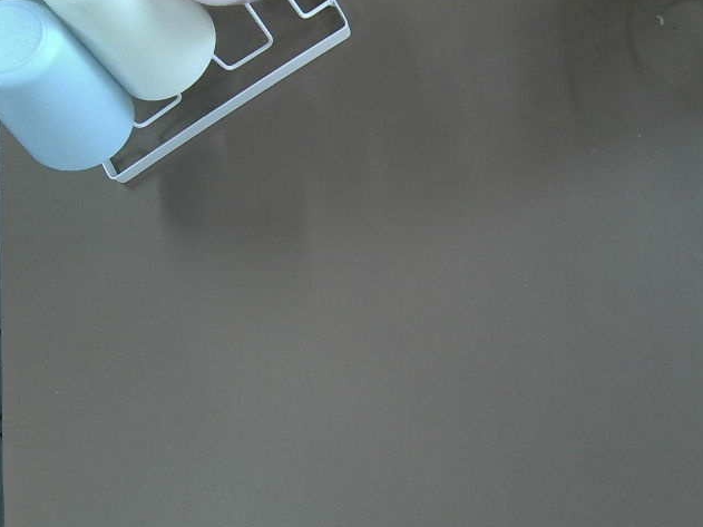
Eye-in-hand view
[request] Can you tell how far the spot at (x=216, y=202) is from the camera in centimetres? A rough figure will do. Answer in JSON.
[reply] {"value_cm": 42}
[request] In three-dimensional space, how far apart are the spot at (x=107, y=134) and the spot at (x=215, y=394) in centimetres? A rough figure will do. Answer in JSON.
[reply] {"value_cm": 21}
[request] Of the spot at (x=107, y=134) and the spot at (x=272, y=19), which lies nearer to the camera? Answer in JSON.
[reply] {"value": "spot at (x=107, y=134)"}
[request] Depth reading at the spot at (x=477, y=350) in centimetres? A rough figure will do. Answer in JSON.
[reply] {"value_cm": 38}
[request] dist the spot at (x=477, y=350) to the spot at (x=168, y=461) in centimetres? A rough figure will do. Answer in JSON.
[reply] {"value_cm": 26}
